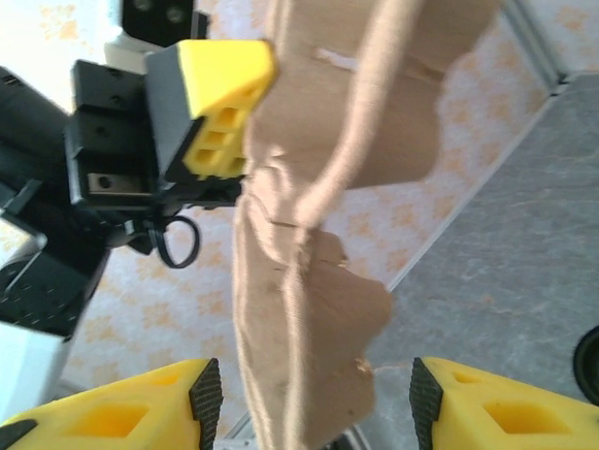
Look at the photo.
Depth to the point at 270,52, please. In mm, please. Answer in JSON. Answer: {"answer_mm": 159}
Tell me which of the point at 97,5 and the point at 581,331 is more distant from the lens. Answer in JSON. Answer: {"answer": "point at 97,5"}
Estimate the distance between the camera and the carrier at 300,321. In mm, please. Answer in JSON. Answer: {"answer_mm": 119}
What distance separates the point at 11,328 from the camera? In mm, please. Answer in JSON. Answer: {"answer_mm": 290}
Give me the depth of the point at 81,50. In mm, please. Answer in JSON. Answer: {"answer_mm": 565}
